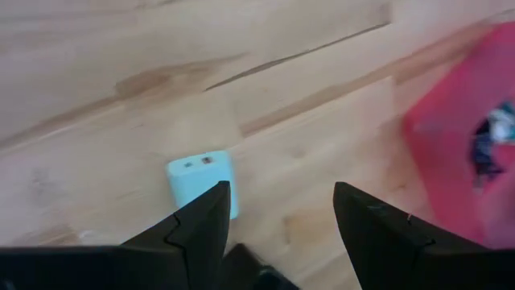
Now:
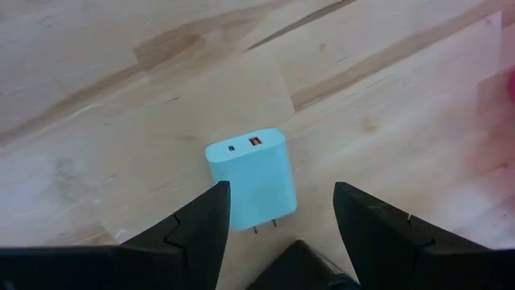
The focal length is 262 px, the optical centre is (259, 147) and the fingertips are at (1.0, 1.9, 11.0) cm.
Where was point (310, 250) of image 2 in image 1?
[250, 253]
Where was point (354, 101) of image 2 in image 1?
[288, 133]
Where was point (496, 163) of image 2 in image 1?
[398, 184]
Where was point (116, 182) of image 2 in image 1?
[85, 190]
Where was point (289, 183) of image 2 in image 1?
[233, 194]
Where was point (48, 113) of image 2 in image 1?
[32, 131]
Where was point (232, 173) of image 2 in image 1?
[188, 184]
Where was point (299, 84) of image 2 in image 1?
[246, 117]
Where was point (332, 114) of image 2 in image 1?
[271, 142]
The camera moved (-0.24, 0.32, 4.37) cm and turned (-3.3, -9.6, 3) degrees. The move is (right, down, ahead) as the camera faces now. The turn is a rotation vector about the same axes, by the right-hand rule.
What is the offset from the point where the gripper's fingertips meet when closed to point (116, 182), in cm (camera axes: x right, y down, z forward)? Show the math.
Match in image 1: (85, 190)
Lens distortion: small
Without the rotation = (85, 190) rotated by (3.3, 9.6, -3) degrees = (145, 179)
Disparity in x = 145 − 116 = 29 px
Pixels from centre = 145 − 259 = -114 px
Depth = (focal length × move right − pixels from centre × move ahead) ÷ disparity = (262 × (-0.24) − (-114) × 4.37) ÷ 29 = (-62.88 − (-498.18)) ÷ 29 = 435.3 ÷ 29 = 15.0 cm
Right of the camera = (x − centre x) × depth ÷ focal length = (116 − 259) × 15.0 ÷ 262 = -8.2 cm
Down from the camera = (y − centre y) × depth ÷ focal length = (182 − 147) × 15.0 ÷ 262 = 2.0 cm
Offset = (right, down, depth) − fingertips = (-8.2, 2.0, 15.0) − (1.0, 1.9, 11.0) = (-9.2, 0.1, 4.0) cm
Between the fingers? no
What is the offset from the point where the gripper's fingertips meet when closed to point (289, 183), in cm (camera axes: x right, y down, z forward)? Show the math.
Match in image 1: (233, 194)
Lens distortion: small
Without the rotation = (233, 194) rotated by (3.3, 9.6, -3) degrees = (279, 179)
Disparity in x = 279 − 289 = -10 px
Pixels from centre = 279 − 259 = 20 px
Depth = (focal length × move right − pixels from centre × move ahead) ÷ disparity = (262 × (-0.24) − 20 × 4.37) ÷ (-10) = (-62.88 − 87.4) ÷ (-10) = -150.28 ÷ (-10) = 15.0 cm
Right of the camera = (x − centre x) × depth ÷ focal length = (289 − 259) × 15.0 ÷ 262 = 1.7 cm
Down from the camera = (y − centre y) × depth ÷ focal length = (183 − 147) × 15.0 ÷ 262 = 2.1 cm
Offset = (right, down, depth) − fingertips = (1.7, 2.1, 15.0) − (1.0, 1.9, 11.0) = (0.7, 0.2, 4.0) cm
Between the fingers? no
